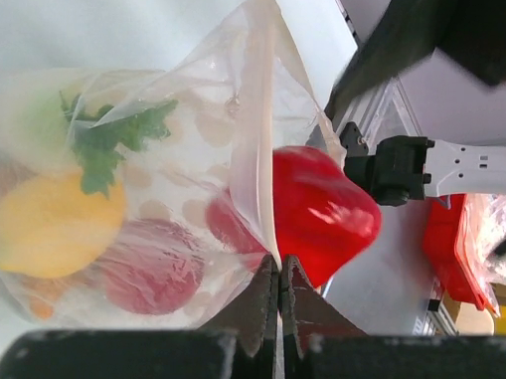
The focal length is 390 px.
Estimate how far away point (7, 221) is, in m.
0.271
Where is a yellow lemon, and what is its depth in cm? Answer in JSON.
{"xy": [50, 229], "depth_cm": 28.6}
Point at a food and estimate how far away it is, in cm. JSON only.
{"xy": [326, 218], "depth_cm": 14.6}
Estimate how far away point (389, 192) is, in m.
0.522
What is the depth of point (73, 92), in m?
0.311
